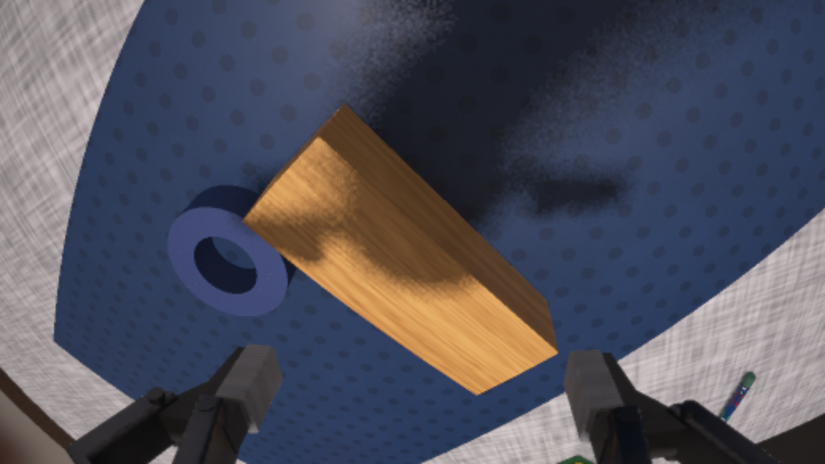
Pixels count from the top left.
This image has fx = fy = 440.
The roll of tape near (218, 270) is positioned to the gripper's left.
Measured against the claw, the pen near (738, 396) lies right.
The camera is separated from the roll of tape by 18 cm.
Seen from the camera, the block near (402, 256) lies at a depth of 15 cm.
The pen near (738, 396) sits 27 cm from the camera.
In this image, the point at (488, 396) sits on the gripper's right.
